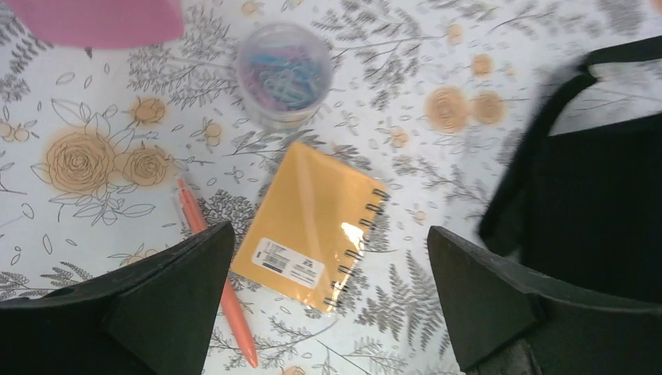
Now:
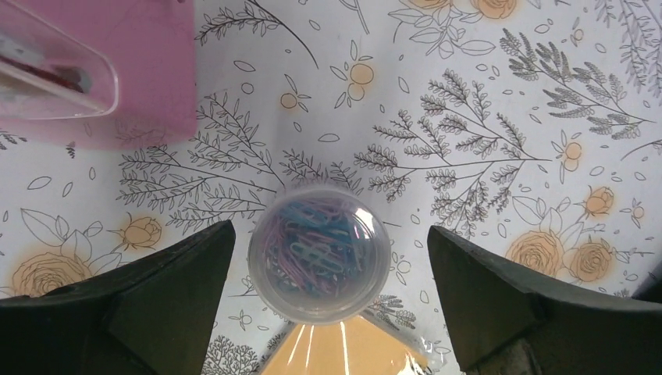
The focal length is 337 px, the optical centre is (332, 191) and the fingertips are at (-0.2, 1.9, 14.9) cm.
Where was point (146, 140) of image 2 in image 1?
[147, 38]
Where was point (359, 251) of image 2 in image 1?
[314, 85]
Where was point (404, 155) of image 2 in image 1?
[338, 39]
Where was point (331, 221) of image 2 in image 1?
[291, 63]
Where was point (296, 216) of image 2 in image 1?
[264, 61]
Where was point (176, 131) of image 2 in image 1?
[170, 30]
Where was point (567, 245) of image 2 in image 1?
[467, 97]
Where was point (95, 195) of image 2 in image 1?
[110, 85]
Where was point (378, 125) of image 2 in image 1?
[315, 20]
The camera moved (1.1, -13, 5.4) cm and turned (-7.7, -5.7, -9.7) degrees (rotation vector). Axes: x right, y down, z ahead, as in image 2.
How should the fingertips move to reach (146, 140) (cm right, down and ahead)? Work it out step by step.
Match in image 1: (147, 38)
Lens distortion: small
With the camera's turn undone = (147, 38) rotated by (7.7, 5.7, 9.7) degrees = (208, -40)
Shift in y = -40 - 140 = -180 px
Pixels from centre = -40 - 191 = -231 px
Depth = (focal length · move down - pixels from centre · move ahead) / shift = (337 · (-13) - (-231) · 5.4) / (-180) = (-4381 - (-1247.4)) / (-180) = -3133.6 / (-180) = 17.4 cm
Right of the camera = (x - centre x) · depth / focal length = (146 - 332) · 17.4 / 337 = -9.6 cm
Down from the camera = (y - centre y) · depth / focal length = (140 - 191) · 17.4 / 337 = -2.6 cm
Offset = (right, down, depth) - fingertips = (-9.6, -2.6, 17.4) - (-0.2, 1.9, 14.9) = (-9.4, -4.5, 2.5) cm
Would closing now pinch that exact spot? no
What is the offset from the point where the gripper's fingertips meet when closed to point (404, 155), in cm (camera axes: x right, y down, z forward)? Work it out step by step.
Match in image 1: (338, 39)
Lens distortion: small
With the camera's turn undone = (338, 39) rotated by (7.7, 5.7, 9.7) degrees = (405, -15)
Shift in y = -15 - 155 = -170 px
Pixels from centre = -15 - 191 = -206 px
Depth = (focal length · move down - pixels from centre · move ahead) / shift = (337 · (-13) - (-206) · 5.4) / (-170) = (-4381 - (-1112.4)) / (-170) = -3268.6 / (-170) = 19.2 cm
Right of the camera = (x - centre x) · depth / focal length = (404 - 332) · 19.2 / 337 = 4.1 cm
Down from the camera = (y - centre y) · depth / focal length = (155 - 191) · 19.2 / 337 = -2.1 cm
Offset = (right, down, depth) - fingertips = (4.1, -2.1, 19.2) - (-0.2, 1.9, 14.9) = (4.3, -4.0, 4.3) cm
Would closing now pinch that exact spot? no
